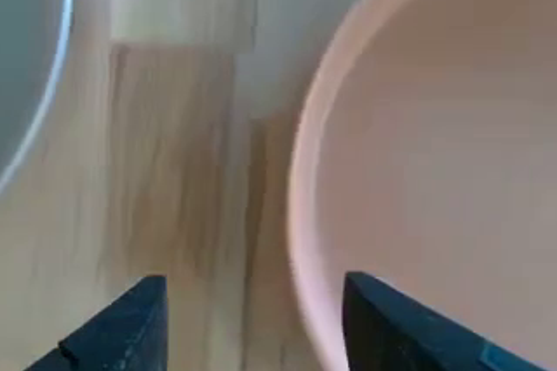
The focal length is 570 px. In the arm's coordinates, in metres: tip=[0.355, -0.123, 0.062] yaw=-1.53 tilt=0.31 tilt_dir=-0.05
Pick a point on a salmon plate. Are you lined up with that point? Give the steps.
Salmon plate: at (543, 148)
Going straight down, the gripper lands at: (232, 248)
Offset right in the picture ≈ 0.098 m
Offset up in the picture ≈ 0.032 m
Picture right, in the arm's axes = (cos(yaw), sin(yaw)) = (cos(-1.53), sin(-1.53)) = (0.041, -0.999)
Picture up, in the arm's axes = (-sin(yaw), cos(yaw)) = (0.999, 0.041)
Move = offset right × picture right + offset up × picture up = 0.098 × (0.041, -0.999) + 0.032 × (0.999, 0.041) = (0.036, -0.097) m
New position = tip + move = (0.355, -0.123) + (0.036, -0.097) = (0.391, -0.220) m
Distance to move = √(0.036² + (-0.097)²) = 0.103 m
Lined up (within 0.02 m)? 0.103 ≥ 0.02, so no
